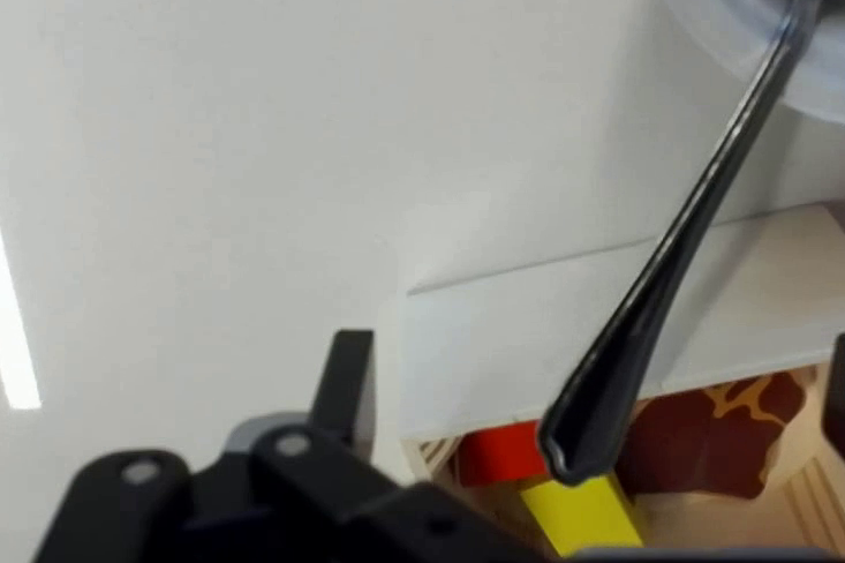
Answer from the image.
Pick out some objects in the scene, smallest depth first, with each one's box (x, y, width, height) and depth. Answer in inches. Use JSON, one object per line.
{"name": "red block", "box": [454, 421, 92, 66], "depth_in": 10.2}
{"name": "yellow block", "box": [520, 474, 123, 82], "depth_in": 11.7}

